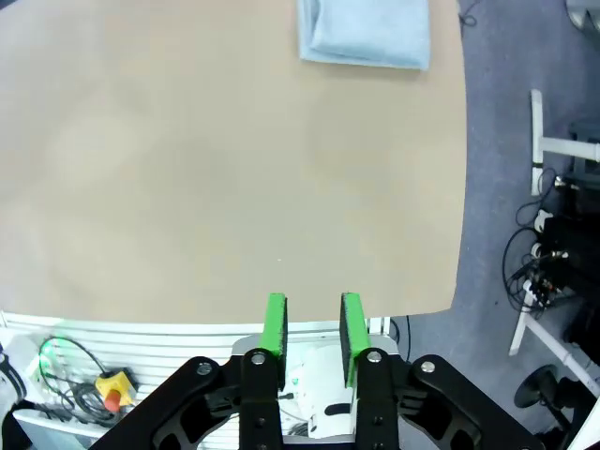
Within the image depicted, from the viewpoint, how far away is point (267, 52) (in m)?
0.400

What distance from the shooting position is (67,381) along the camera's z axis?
26.97 inches

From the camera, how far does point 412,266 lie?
1.598 ft

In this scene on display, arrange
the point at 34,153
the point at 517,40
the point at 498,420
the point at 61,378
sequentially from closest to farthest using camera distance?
the point at 498,420
the point at 34,153
the point at 61,378
the point at 517,40

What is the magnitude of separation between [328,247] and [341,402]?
0.271 m

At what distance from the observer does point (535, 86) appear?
1.232 metres

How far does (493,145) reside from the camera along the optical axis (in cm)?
131.2

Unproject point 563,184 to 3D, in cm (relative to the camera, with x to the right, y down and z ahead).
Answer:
(129.3, -23.3, 130.9)

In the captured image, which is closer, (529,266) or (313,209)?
(313,209)

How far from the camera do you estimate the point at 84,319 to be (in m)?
0.500

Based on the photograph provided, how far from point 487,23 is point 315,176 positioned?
1374mm

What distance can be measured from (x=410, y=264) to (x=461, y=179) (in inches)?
5.80

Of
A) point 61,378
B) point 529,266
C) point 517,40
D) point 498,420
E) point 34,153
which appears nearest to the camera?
point 498,420

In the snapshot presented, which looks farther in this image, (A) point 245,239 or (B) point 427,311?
(B) point 427,311

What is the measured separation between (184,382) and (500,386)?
2248 millimetres

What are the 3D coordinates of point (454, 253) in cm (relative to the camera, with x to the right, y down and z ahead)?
(23.3, 3.3, 48.3)

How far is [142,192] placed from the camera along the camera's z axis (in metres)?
0.445

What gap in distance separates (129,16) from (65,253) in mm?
385

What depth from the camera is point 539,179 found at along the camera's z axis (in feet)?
4.375

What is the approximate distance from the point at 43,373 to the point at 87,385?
0.430 ft

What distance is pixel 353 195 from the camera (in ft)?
1.494

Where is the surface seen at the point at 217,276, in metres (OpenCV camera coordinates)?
(-0.122, 0.065, 0.483)

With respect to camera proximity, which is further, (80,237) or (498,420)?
(80,237)
